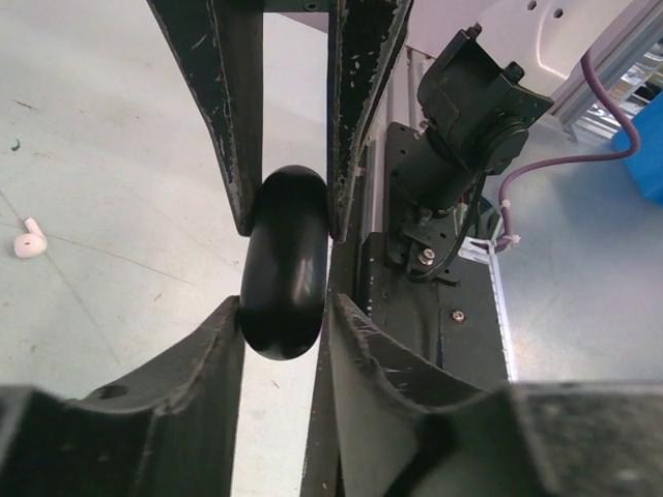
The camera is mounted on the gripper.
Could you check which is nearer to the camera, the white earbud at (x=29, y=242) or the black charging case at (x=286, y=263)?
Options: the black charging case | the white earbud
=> the black charging case
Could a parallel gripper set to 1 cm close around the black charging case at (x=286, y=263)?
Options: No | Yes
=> No
